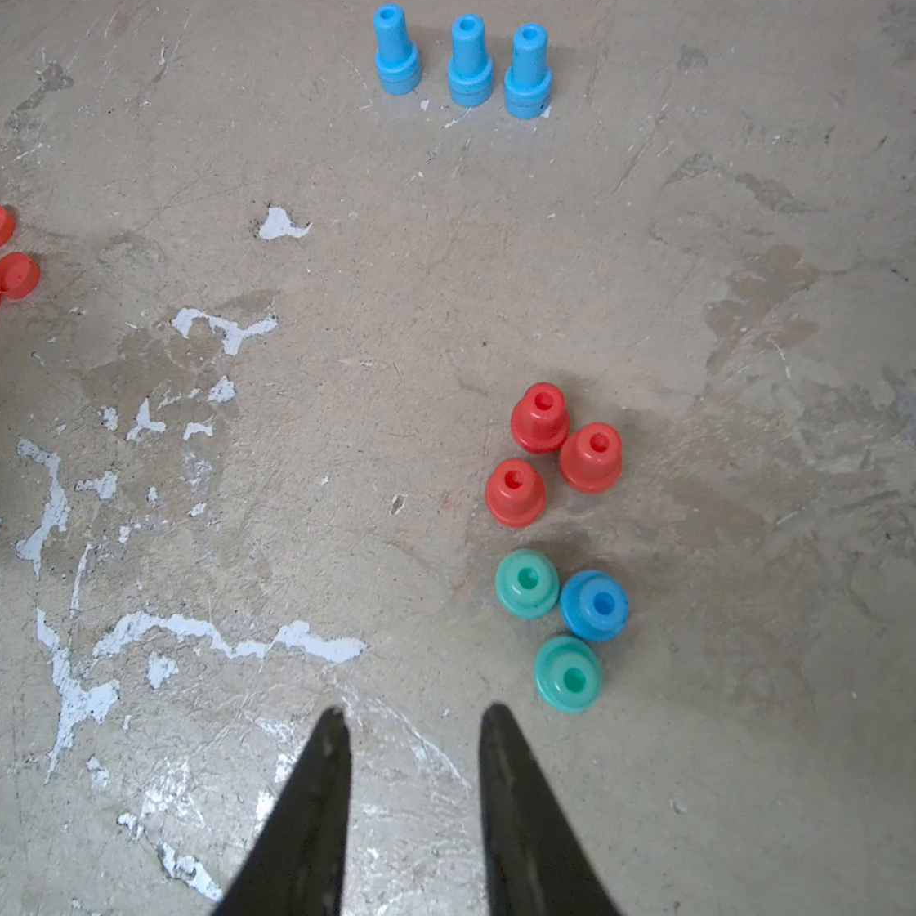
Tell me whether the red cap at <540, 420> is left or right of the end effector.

right

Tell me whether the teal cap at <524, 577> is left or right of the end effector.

right

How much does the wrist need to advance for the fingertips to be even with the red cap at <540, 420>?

142 mm

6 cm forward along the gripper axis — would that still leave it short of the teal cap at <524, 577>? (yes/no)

yes

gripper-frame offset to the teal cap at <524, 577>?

43 mm right, 56 mm down, 103 mm forward

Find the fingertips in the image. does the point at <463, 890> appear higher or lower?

lower

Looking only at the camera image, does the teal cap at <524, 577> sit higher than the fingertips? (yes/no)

yes

